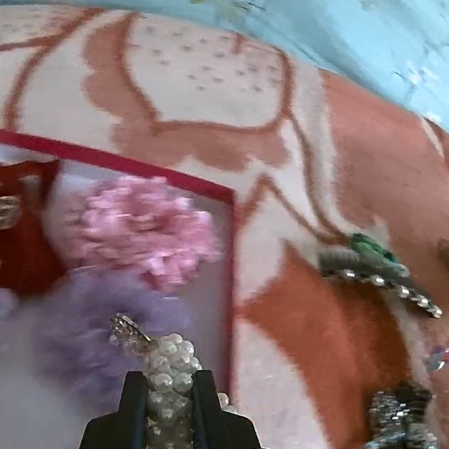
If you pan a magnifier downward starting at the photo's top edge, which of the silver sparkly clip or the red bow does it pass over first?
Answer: the red bow
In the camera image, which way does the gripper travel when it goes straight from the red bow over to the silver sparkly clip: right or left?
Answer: right
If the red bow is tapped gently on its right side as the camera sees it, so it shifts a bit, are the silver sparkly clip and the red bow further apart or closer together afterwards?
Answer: further apart
